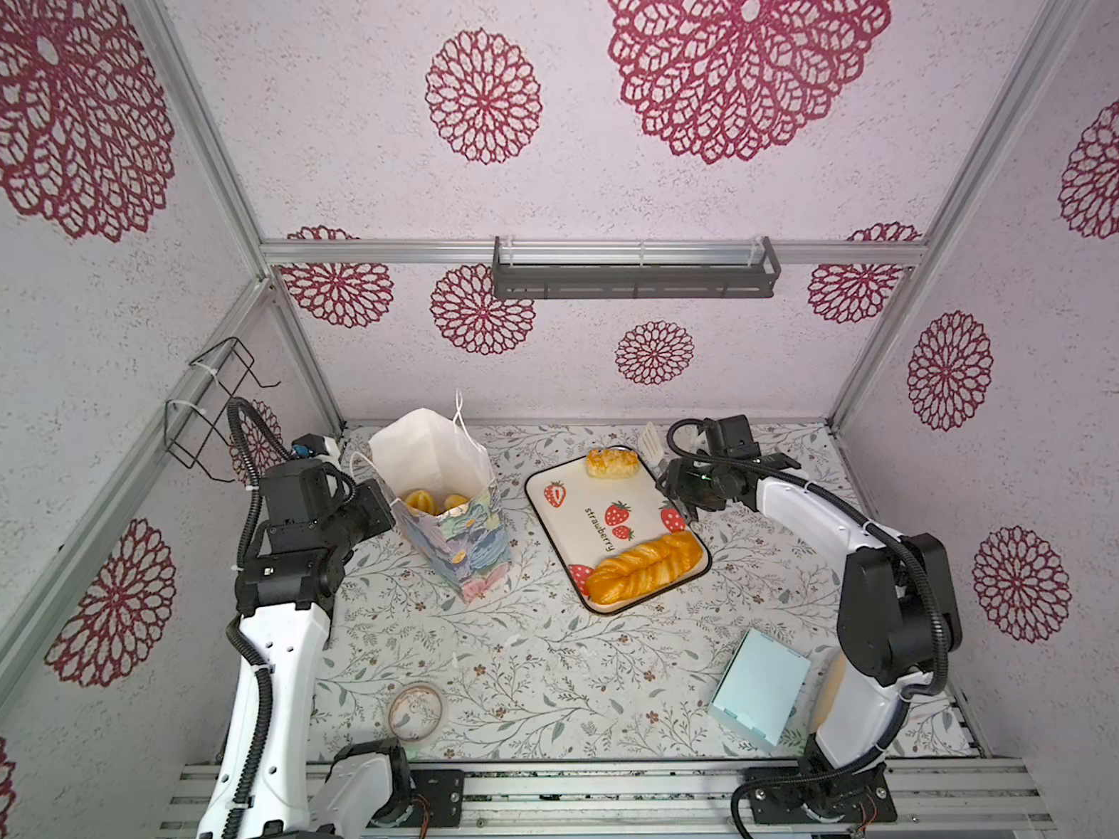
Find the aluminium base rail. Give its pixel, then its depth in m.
(1006, 802), 0.767 m
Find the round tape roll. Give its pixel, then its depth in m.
(415, 711), 0.838 m
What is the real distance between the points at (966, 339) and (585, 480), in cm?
71.8
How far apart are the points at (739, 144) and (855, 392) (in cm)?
62.1
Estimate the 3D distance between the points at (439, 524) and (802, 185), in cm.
80.3
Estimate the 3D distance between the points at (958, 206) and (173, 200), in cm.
121.7
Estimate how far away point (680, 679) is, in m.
0.87
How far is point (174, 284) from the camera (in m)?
0.77
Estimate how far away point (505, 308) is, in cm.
105.7
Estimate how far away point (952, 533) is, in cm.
93.1
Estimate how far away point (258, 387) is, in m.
0.89
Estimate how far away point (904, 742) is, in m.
0.81
